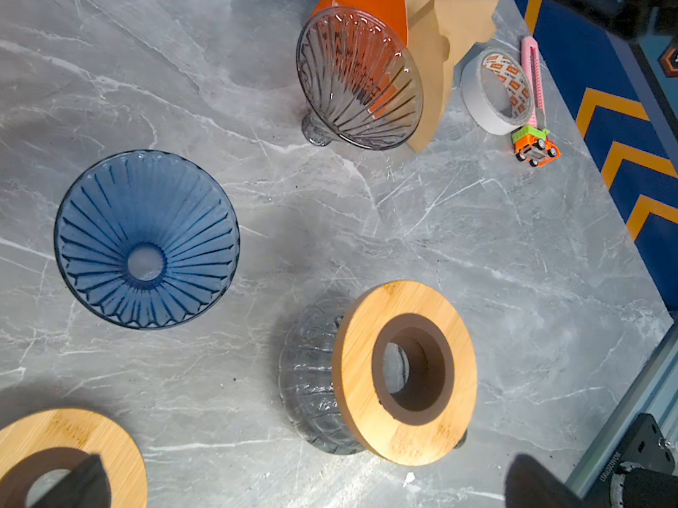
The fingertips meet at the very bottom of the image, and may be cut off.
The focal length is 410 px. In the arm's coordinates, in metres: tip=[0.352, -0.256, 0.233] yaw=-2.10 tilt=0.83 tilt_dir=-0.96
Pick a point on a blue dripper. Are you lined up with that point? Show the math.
Blue dripper: at (146, 238)
Spot straight below the gripper: (173, 407)
Error right in the picture ≈ -0.028 m
Error up in the picture ≈ 0.108 m
Picture right, in the arm's axes = (cos(yaw), sin(yaw)) = (cos(-2.10), sin(-2.10)) = (-0.505, -0.863)
Picture up, in the arm's axes = (-sin(yaw), cos(yaw)) = (0.863, -0.505)
Move = error right × picture right + error up × picture up = -0.028 × (-0.505, -0.863) + 0.108 × (0.863, -0.505) = (0.107, -0.030) m
New position = tip + move = (0.352, -0.256) + (0.107, -0.030) = (0.459, -0.286) m
Distance to move = √(0.107² + (-0.030)²) = 0.111 m
Lined up (within 0.02 m)? 0.111 ≥ 0.02, so no
